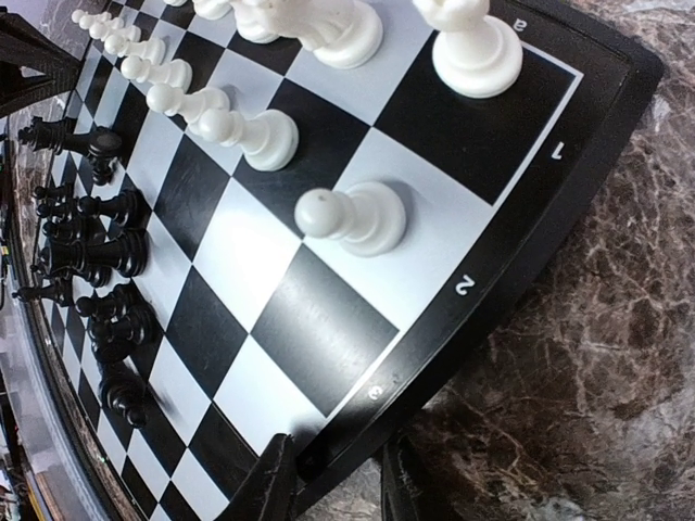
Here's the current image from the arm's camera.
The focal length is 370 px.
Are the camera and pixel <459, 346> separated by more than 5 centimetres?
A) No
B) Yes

B) Yes

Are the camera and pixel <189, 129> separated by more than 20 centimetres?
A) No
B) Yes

A) No

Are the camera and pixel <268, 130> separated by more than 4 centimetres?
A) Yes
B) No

A) Yes

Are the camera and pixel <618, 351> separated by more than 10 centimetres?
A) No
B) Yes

A) No

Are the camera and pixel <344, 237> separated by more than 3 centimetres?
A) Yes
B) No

A) Yes

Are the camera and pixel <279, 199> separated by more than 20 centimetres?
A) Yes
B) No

B) No

